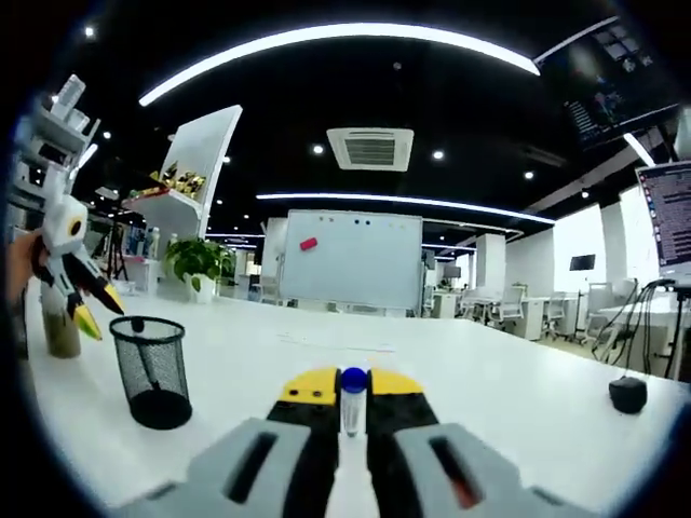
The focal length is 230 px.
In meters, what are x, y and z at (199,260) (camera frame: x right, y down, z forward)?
(-0.683, 0.008, 0.817)

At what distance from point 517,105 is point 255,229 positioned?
6152 millimetres

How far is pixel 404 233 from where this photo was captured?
1.41 m

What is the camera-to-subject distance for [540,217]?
3.93m

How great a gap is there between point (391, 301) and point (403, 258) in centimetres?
27.8

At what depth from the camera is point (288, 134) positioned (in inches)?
109.11

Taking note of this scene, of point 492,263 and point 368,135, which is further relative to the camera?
point 492,263

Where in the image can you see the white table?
(518, 378)

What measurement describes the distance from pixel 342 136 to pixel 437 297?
418.6cm

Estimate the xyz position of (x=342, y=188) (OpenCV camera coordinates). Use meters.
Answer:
(-0.272, -1.411, 4.390)

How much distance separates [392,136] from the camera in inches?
87.10

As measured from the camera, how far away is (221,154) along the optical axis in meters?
1.20

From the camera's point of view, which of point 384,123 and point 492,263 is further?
point 492,263

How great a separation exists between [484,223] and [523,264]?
1719 mm

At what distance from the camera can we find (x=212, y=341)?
407 millimetres

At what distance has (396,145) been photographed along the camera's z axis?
236.8 cm

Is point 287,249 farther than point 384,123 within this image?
No

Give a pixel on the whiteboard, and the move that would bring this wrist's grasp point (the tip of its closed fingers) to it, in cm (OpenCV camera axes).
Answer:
(351, 259), offset (-4.2, -5.1, 129.8)

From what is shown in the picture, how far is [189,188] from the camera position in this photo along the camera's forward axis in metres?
1.02
